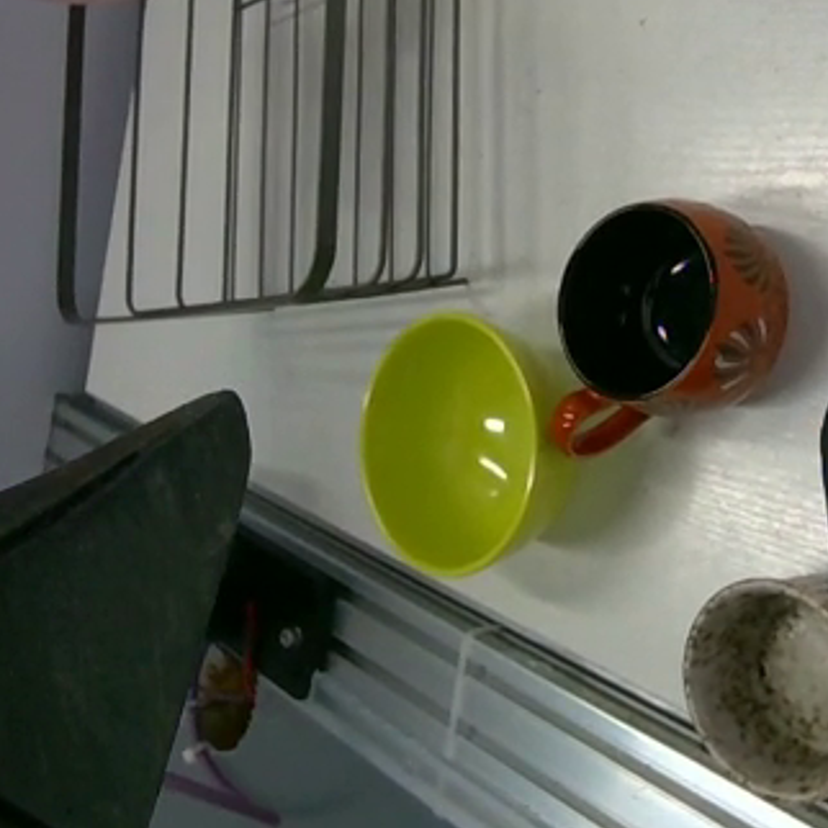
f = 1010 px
### If someone accidentally deleted half the image and the mug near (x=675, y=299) survived, which half went, left or right?
Left.

### If you had to point to where the mug is, would you point right or left of centre?
Right.

